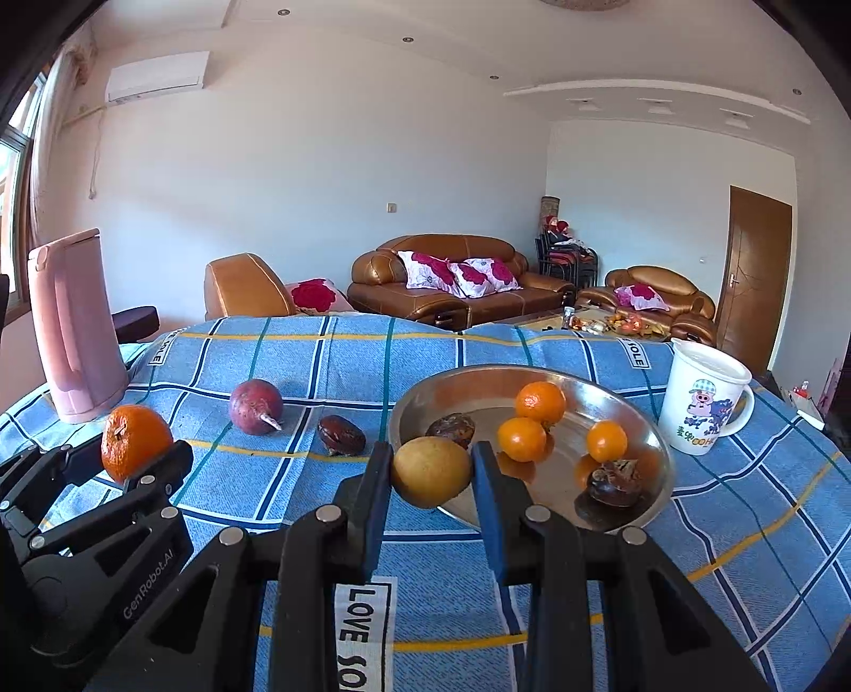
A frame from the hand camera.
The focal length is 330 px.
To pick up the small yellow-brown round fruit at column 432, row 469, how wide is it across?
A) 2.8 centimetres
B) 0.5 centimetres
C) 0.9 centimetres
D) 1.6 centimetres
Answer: A
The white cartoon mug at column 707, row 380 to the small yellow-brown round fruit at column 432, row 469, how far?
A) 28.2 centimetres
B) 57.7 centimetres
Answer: A
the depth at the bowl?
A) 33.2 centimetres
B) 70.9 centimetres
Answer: A
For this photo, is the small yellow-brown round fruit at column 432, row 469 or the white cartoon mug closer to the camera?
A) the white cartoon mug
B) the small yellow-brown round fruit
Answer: B
